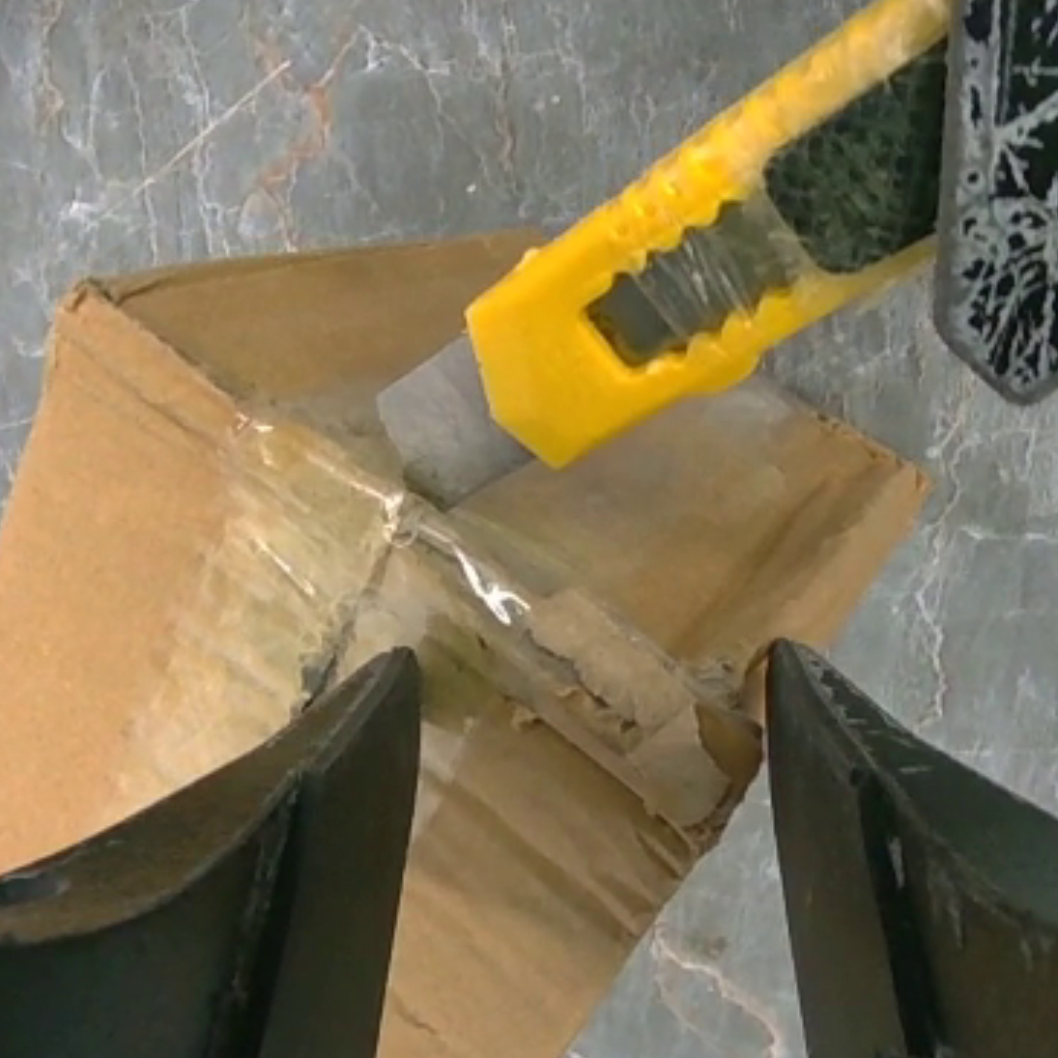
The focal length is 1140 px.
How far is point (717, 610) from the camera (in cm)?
15.9
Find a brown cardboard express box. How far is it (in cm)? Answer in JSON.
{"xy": [213, 546], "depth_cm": 15.1}
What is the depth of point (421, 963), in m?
0.157
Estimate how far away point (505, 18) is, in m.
0.258
